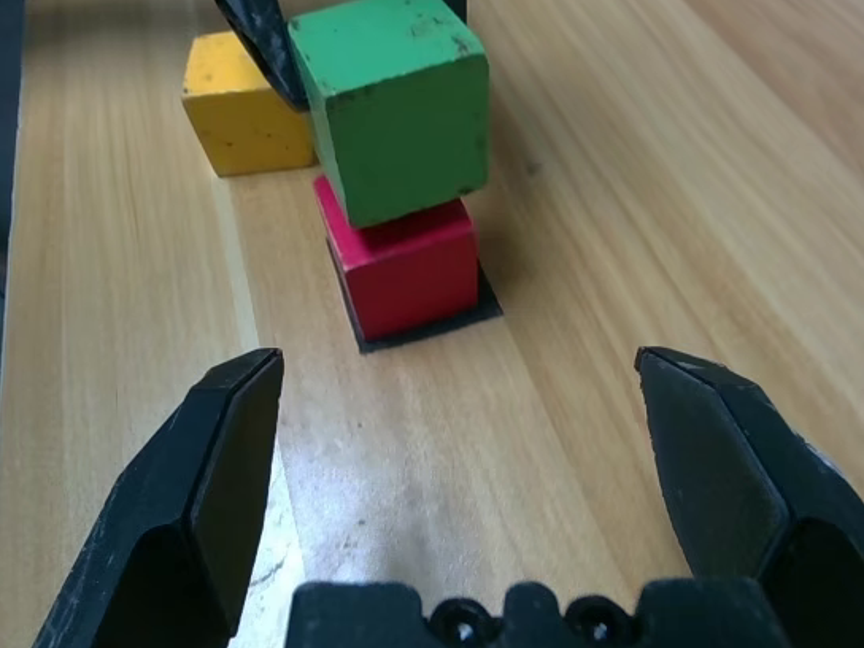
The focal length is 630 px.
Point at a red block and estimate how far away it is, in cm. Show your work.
Location: (401, 258)
Opposite edges: (334, 262), (474, 227)
Span in pixels = √((474 - 334)² + (262 - 227)²) = 144 px
Physical span ≈ 4.1 cm
Distance from the camera = focal length × physical span / span in pixels = 630 × 4.1 / 144 = 17.9 cm
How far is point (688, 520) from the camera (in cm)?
10.1
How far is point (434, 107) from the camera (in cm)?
14.6
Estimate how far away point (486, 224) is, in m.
0.228
